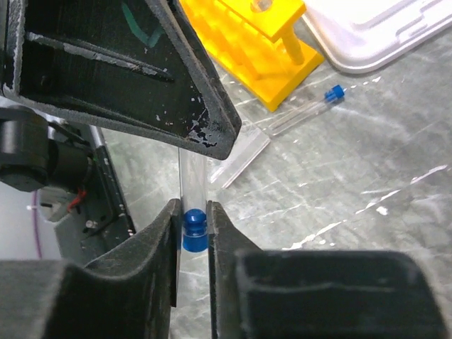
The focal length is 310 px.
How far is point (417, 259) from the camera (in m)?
0.257
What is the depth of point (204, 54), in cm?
11.6
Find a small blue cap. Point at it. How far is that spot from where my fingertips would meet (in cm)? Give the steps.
Where the fingertips would meet: pixel (196, 208), depth ≈ 14.9 cm
Small blue cap: pixel (195, 218), depth ≈ 13.9 cm
Forward = object depth − fingertip depth = 13.9 − 14.9 = -1.0 cm
Right of the fingertips ≈ 0.0 cm
Down from the fingertips ≈ 0.4 cm
Total distance = √(forward² + right² + down²) = √((-1.0)² + 0.0² + 0.4²) = 1.1 cm
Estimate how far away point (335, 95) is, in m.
0.309
